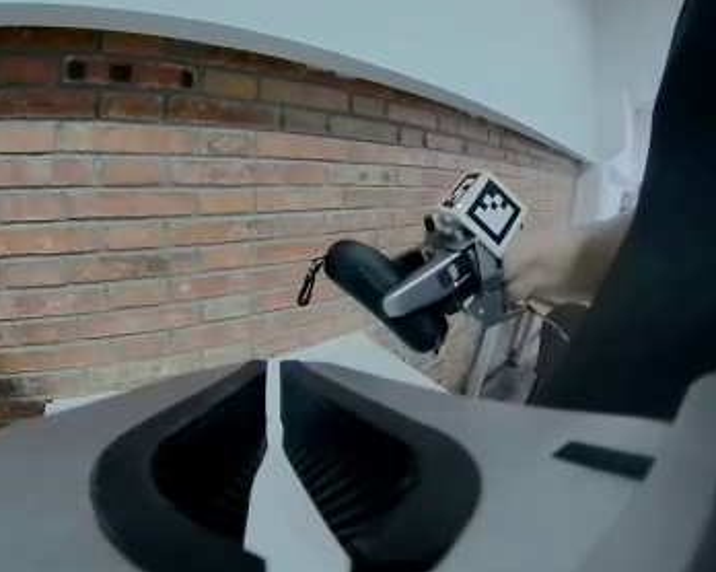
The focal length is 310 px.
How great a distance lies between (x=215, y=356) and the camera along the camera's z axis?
662mm

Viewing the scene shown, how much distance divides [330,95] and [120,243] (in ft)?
1.813

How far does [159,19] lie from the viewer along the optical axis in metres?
0.259

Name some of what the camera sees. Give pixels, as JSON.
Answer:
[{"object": "glasses case", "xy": [381, 291]}]

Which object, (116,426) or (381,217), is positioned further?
(381,217)

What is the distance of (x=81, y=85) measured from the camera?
291 mm

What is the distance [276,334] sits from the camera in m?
0.759

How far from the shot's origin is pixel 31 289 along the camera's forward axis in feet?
1.156

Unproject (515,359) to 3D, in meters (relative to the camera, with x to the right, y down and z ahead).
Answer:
(1.118, 0.535, 2.277)

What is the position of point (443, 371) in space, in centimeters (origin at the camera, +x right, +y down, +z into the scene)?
(39.9, 39.7, 151.9)

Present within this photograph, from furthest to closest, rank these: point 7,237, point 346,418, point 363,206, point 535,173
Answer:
1. point 535,173
2. point 363,206
3. point 7,237
4. point 346,418

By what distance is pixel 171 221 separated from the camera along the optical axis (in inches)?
19.27

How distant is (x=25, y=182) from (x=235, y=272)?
439 mm

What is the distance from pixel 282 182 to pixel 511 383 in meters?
2.095

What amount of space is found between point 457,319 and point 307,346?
811mm

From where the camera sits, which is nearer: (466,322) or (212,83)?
(212,83)

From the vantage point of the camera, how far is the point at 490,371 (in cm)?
207.4

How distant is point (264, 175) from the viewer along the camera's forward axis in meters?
0.586
